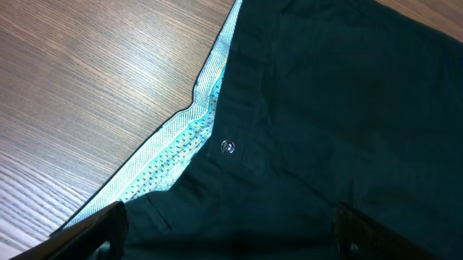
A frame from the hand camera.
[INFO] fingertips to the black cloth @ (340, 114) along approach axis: 0.195 m
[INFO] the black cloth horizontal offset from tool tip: Right: 0.132 m
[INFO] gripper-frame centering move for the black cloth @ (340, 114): Right: 0.132 m, down: 0.036 m
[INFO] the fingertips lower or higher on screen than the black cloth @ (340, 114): Lower
